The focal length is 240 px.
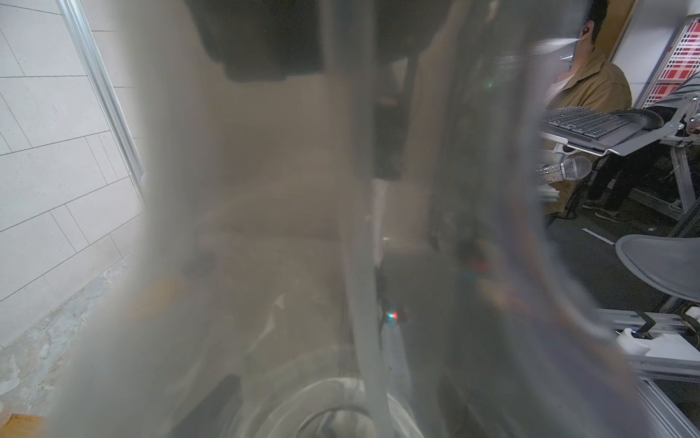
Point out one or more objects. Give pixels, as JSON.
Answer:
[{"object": "clear dip tube", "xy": [362, 284]}]

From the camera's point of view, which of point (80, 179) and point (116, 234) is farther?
point (116, 234)

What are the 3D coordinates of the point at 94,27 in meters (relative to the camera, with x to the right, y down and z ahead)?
(-0.616, -0.477, 0.616)

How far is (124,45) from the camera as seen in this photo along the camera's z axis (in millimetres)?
634

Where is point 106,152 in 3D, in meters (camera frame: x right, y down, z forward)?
(-0.653, -0.205, 0.686)

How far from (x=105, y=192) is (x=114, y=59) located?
0.335 meters

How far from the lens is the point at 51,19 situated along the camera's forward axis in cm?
55.5

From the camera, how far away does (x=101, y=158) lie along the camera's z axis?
26.54 inches

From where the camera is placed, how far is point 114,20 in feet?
2.017

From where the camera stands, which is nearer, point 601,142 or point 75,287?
point 601,142

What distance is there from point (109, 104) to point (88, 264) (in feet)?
1.370

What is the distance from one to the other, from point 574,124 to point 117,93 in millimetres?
1119

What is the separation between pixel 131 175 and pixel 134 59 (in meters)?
0.378

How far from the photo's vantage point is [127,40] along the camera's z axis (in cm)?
61.5

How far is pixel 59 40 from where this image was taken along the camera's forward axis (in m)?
0.571

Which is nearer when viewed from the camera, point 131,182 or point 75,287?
point 75,287

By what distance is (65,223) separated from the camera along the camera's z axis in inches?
23.72

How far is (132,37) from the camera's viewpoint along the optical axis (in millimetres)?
484
